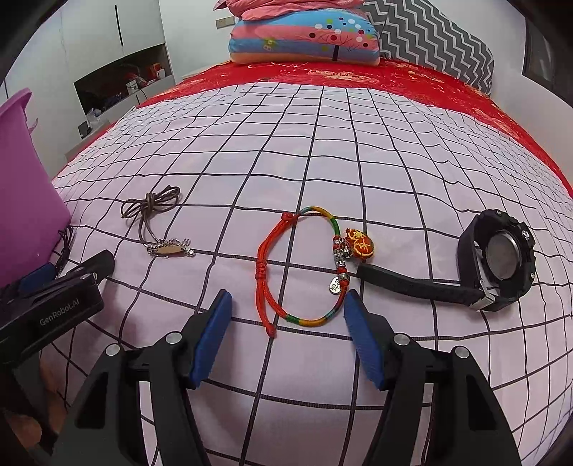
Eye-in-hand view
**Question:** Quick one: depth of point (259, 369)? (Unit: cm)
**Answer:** 9.7 cm

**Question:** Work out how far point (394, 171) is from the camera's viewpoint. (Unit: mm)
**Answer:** 181 mm

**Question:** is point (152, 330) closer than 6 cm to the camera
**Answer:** No

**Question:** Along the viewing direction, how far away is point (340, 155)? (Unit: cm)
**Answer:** 19.6 cm

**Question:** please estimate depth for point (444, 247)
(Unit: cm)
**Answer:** 12.9 cm

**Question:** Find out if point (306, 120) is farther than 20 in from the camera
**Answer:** No

